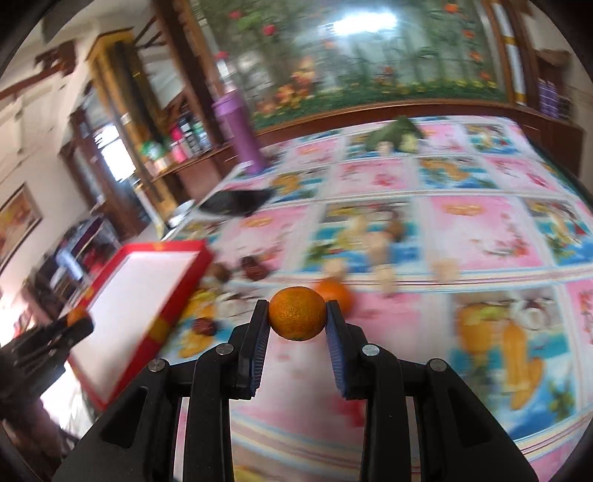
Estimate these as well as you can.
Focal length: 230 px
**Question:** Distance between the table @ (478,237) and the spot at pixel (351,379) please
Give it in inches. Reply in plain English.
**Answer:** My estimate is 8.3in.

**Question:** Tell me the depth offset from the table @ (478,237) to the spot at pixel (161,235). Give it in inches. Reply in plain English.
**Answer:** I'd say 80.0in.

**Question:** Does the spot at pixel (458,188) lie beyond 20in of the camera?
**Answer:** No.

